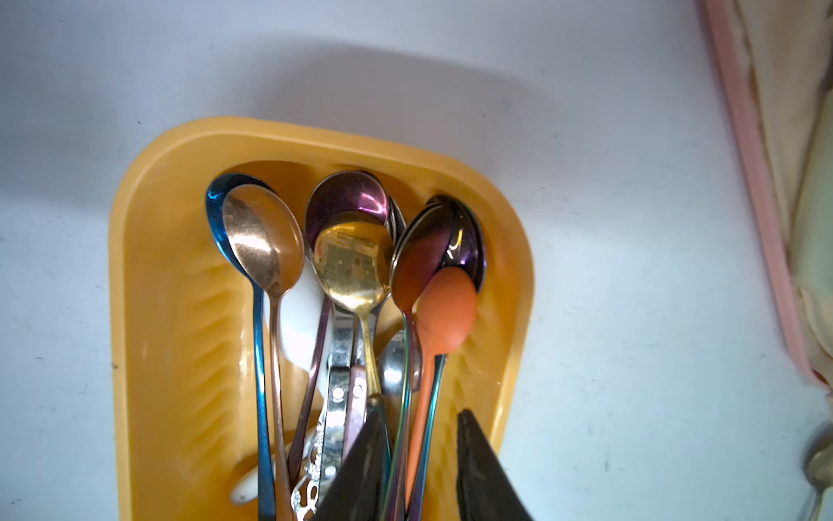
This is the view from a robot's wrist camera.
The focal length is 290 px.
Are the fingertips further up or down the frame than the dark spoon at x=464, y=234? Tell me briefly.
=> In the frame, the fingertips appear further down.
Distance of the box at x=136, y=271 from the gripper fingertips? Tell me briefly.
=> The gap is 5 inches.
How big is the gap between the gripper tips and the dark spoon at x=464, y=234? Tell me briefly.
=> Roughly 3 inches.
